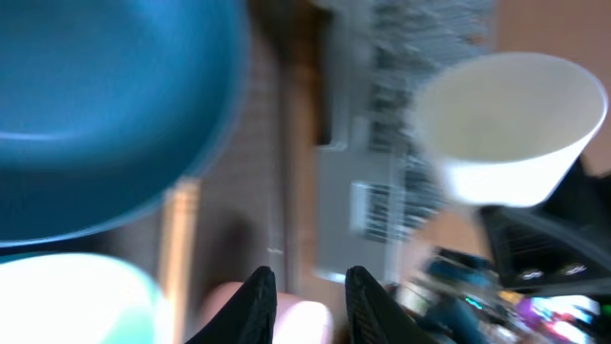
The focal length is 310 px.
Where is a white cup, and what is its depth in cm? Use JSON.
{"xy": [508, 114], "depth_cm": 14.5}
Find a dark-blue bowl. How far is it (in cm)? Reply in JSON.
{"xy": [124, 70], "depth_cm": 18.9}
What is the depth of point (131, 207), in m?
0.16
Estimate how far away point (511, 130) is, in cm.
14.1
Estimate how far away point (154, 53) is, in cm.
20.2
